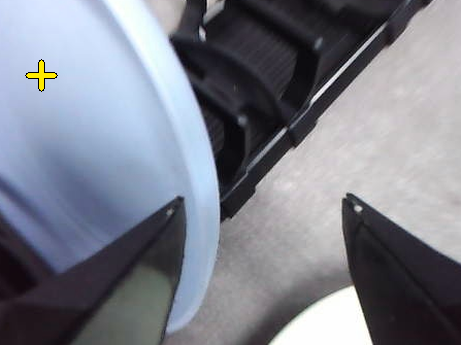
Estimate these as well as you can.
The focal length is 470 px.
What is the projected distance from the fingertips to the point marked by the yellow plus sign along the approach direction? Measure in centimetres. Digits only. 10
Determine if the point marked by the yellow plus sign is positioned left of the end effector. yes
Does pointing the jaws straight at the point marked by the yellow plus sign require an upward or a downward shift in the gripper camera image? up
